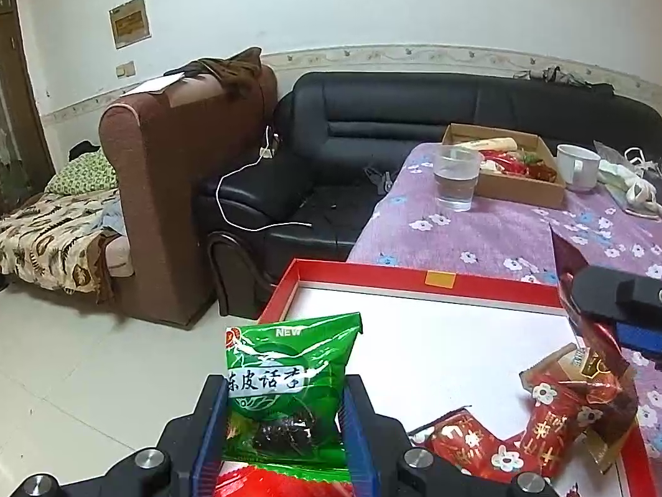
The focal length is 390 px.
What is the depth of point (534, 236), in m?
0.40
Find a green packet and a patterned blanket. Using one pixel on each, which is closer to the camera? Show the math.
Green packet: pixel (286, 368), depth ~ 11.5 cm
Patterned blanket: pixel (51, 241), depth ~ 160.9 cm
Depths: 11.5 < 160.9
Closer: green packet
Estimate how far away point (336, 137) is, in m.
1.55
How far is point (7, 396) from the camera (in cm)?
130.6
